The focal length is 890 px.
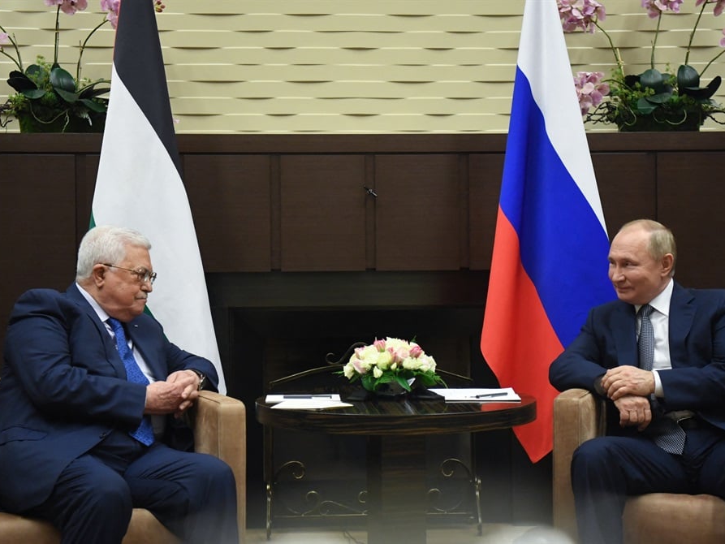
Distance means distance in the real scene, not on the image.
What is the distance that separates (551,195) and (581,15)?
1.10 m

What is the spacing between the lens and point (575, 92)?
385 centimetres

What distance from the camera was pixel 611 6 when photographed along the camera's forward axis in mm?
4629

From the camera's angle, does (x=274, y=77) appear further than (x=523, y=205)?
Yes

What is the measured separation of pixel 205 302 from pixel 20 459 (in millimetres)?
1256

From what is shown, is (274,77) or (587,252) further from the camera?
(274,77)

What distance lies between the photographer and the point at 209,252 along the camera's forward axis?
4.09 metres

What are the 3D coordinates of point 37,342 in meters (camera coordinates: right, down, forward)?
(-0.99, 0.21, 2.73)

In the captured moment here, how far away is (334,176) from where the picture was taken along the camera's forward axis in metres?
4.11

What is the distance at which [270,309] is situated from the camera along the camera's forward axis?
14.0 feet

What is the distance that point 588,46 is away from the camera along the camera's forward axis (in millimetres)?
4606

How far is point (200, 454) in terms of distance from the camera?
2.84m

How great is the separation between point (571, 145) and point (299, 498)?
210 cm

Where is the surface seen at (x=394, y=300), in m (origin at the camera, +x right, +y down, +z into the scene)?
(0.15, 0.14, 4.19)

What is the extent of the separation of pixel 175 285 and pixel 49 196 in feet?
2.66

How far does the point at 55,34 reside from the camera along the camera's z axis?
444 centimetres

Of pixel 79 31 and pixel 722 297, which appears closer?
pixel 722 297

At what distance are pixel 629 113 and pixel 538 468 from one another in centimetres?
173

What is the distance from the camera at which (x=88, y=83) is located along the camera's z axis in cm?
446

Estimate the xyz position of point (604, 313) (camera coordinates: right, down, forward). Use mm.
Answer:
(879, 152, 3245)

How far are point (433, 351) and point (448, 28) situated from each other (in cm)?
166

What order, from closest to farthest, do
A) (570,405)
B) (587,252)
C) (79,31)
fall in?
(570,405) < (587,252) < (79,31)

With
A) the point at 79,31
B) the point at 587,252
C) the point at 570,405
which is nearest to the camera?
the point at 570,405
